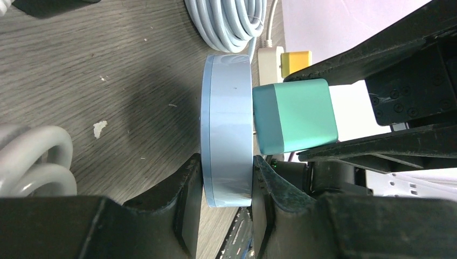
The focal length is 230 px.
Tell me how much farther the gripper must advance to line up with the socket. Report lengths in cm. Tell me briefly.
Something like 23.9 cm.

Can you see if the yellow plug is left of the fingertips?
no

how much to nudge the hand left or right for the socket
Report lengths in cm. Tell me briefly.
My estimate is 6.5 cm right.

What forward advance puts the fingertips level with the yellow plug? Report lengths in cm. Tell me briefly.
23.7 cm in the pointing direction.

